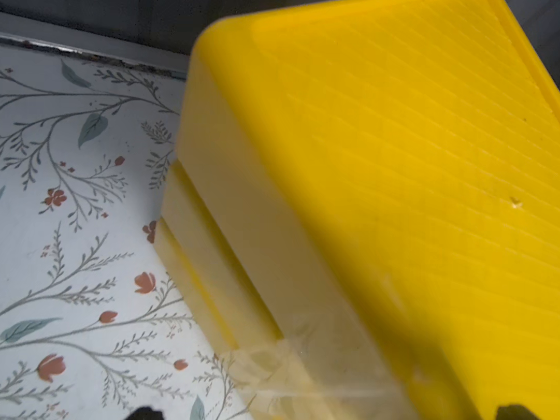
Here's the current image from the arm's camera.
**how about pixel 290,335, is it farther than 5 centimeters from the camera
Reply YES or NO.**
YES.

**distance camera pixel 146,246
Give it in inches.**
11.5 inches.

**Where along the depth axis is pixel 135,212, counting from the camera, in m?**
0.299 meters.

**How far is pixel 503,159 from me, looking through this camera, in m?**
0.139 meters.

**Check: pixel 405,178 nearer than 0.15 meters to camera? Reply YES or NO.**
YES.

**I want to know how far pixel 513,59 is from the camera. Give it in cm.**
17.4 centimeters.

